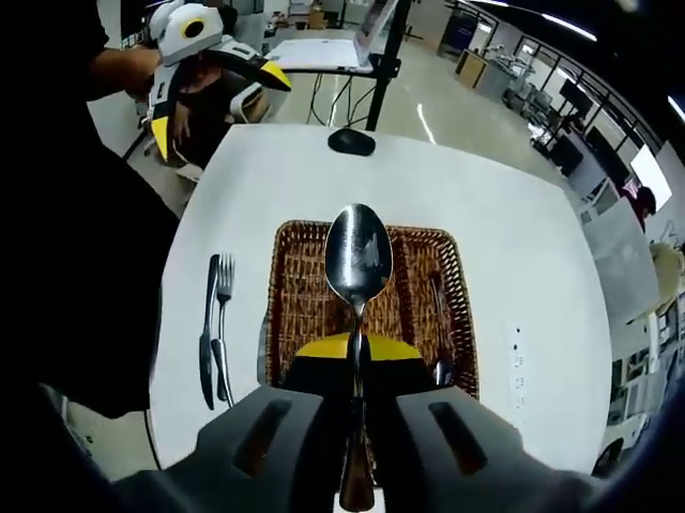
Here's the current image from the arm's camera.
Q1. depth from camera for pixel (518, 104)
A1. 318.0 cm

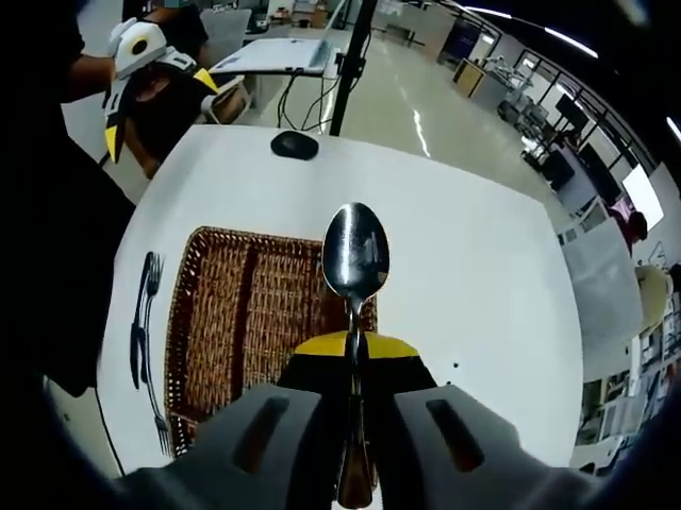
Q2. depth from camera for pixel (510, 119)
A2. 340.9 cm

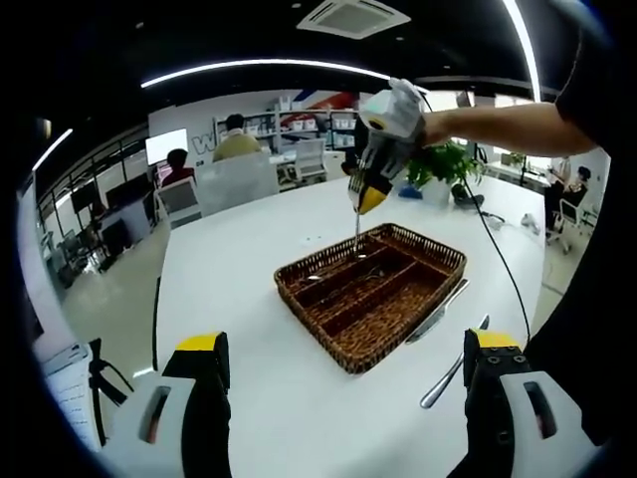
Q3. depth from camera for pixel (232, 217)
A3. 84.5 cm

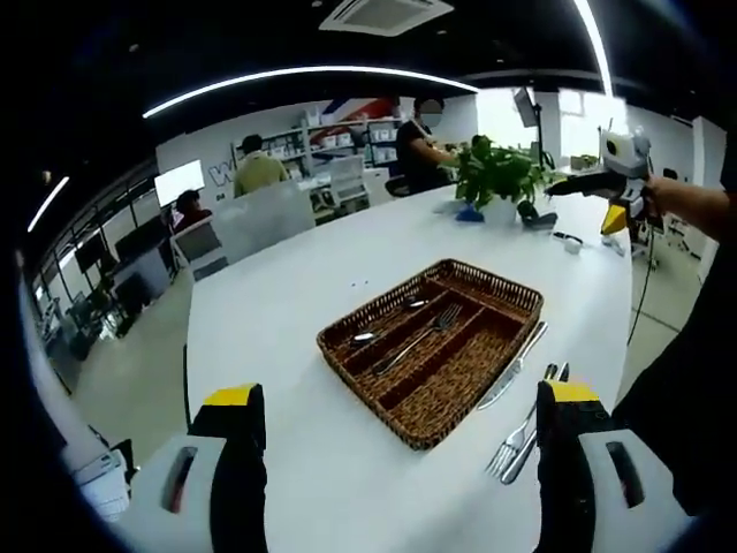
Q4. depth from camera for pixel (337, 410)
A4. 31.7 cm

